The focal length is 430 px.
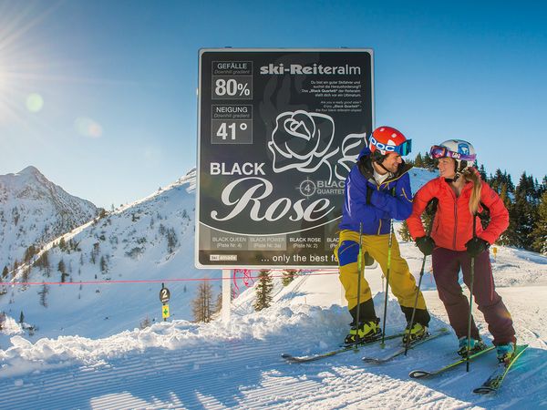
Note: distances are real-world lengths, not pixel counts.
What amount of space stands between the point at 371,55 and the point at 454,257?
3251 millimetres

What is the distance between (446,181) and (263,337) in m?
2.37

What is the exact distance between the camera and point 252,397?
299cm

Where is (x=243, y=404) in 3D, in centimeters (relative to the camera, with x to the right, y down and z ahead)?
(-20, 133, 288)

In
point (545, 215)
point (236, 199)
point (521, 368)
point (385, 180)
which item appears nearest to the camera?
point (521, 368)

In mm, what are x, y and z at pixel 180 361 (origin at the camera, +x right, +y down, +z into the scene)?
(-795, 1343, 3717)

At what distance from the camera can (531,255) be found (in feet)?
116

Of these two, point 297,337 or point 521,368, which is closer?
point 521,368

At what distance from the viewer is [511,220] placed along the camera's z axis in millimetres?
46094

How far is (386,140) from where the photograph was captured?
4.18m

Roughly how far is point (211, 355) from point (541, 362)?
2874 millimetres

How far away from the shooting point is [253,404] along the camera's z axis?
2859 millimetres

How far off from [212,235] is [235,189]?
2.31 feet

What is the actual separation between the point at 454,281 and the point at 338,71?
3.31 metres

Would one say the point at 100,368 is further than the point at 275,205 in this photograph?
No

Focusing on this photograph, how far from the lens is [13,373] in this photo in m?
3.25

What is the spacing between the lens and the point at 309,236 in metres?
5.96

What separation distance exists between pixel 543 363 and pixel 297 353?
2.12 m

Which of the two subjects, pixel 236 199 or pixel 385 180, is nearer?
pixel 385 180

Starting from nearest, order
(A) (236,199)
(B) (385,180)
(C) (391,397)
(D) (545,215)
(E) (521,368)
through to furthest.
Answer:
1. (C) (391,397)
2. (E) (521,368)
3. (B) (385,180)
4. (A) (236,199)
5. (D) (545,215)

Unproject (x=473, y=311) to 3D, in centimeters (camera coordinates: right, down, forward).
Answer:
(301, 160, 652)

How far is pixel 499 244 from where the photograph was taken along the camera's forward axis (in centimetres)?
4397

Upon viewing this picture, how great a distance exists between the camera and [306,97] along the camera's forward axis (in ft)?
19.4
